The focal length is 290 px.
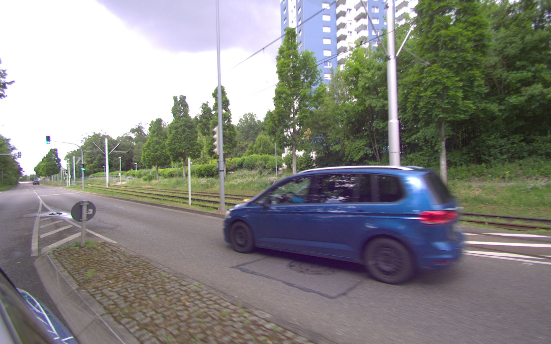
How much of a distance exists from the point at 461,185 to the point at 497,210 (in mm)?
498

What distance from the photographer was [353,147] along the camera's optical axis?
21.8 meters

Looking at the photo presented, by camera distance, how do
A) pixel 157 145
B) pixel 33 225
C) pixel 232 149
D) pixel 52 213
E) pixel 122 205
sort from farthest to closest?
1. pixel 157 145
2. pixel 232 149
3. pixel 122 205
4. pixel 52 213
5. pixel 33 225

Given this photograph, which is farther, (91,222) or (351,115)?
(351,115)

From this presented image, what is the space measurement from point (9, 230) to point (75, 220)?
7.38 ft

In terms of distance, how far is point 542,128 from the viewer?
1490 cm

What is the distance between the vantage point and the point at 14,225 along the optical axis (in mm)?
10437

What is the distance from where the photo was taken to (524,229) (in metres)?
3.09

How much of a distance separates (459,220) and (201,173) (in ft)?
127

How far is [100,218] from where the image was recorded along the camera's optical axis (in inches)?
457

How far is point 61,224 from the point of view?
10.2 metres

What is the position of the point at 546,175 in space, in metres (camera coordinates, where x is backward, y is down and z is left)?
(-13.82, 0.21, -13.28)

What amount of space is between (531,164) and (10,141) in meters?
108

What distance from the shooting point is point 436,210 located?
359 cm

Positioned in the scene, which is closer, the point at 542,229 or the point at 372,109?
the point at 542,229

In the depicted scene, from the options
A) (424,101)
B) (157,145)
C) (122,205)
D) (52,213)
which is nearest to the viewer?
(424,101)

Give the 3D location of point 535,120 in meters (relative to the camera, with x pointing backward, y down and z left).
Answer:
(-16.29, -2.80, -15.06)

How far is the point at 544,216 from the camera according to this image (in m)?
3.05

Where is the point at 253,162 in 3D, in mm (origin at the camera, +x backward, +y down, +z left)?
(-33514, -1012, 2090)

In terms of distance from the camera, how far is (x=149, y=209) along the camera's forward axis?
45.8 ft

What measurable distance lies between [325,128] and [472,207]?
23047 mm

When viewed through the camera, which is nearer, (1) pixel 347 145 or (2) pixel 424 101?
(2) pixel 424 101

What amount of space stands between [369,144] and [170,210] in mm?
15642
